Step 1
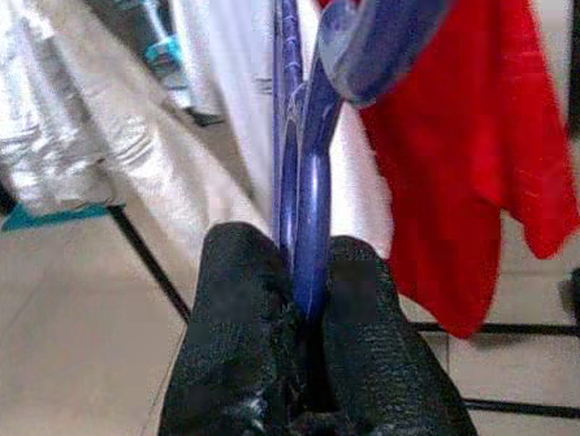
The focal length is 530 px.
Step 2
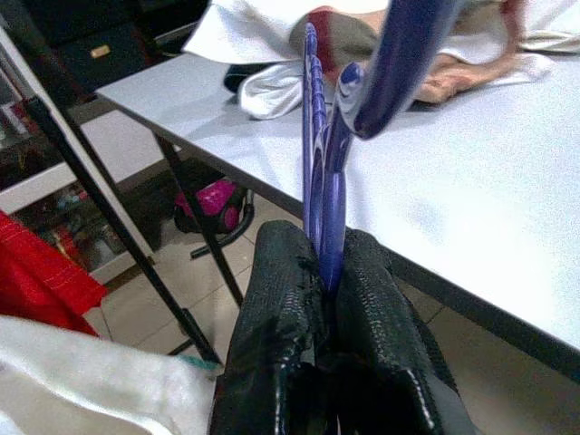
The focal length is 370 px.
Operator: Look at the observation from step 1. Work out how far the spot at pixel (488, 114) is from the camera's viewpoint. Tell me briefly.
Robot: Approximately 452 millimeters.
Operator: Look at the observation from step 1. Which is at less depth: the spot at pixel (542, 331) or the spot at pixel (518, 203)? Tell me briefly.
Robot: That would be the spot at pixel (518, 203).
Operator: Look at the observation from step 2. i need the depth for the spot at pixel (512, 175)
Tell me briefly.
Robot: The camera is 218 millimeters from the spot at pixel (512, 175).
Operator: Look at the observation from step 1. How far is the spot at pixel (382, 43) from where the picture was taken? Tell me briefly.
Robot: Roughly 52 millimeters.
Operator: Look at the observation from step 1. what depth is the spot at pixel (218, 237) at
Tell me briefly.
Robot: Somewhere near 86 millimeters.
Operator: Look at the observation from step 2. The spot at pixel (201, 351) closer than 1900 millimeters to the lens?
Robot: yes
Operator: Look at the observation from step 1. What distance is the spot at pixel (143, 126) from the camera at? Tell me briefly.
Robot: Depth: 546 millimeters.
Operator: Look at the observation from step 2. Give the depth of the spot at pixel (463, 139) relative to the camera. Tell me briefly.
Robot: Approximately 257 millimeters.
